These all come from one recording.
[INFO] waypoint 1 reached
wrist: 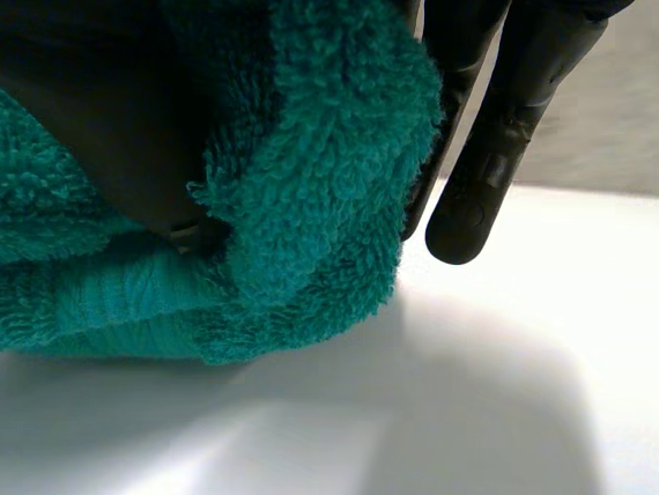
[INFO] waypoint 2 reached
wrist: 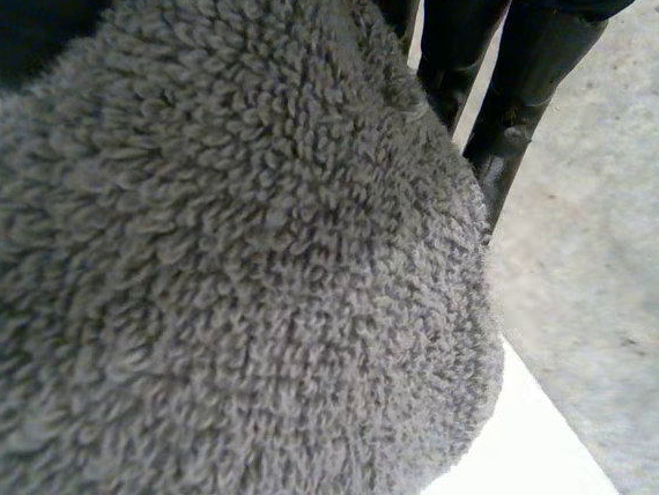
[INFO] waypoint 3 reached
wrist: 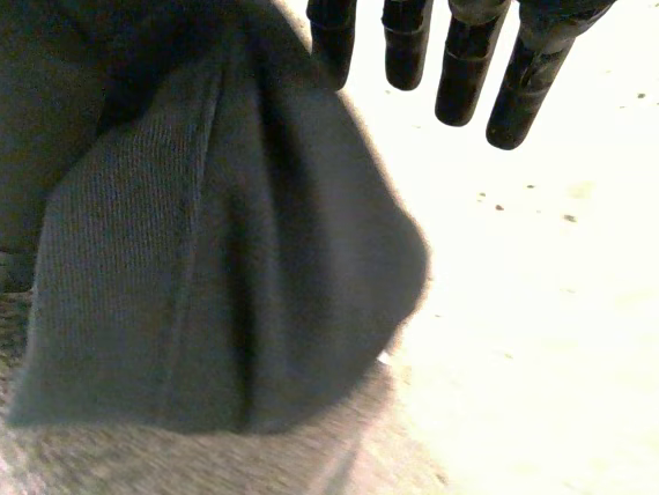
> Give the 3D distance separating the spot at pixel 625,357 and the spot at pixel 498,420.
approximately 5.9 inches
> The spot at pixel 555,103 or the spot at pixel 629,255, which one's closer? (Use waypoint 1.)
the spot at pixel 629,255
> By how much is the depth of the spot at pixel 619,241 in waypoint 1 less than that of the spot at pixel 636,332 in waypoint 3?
5.7 inches
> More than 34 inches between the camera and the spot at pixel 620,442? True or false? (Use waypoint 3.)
false
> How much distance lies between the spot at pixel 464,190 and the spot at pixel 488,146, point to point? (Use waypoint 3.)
approximately 2.2 inches
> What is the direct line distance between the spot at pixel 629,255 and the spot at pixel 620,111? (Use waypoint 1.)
approximately 10.5 inches
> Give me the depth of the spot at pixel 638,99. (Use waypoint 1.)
approximately 19.3 inches
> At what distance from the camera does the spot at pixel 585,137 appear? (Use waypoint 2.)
approximately 20.1 inches
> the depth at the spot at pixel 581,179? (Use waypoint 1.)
approximately 21.0 inches
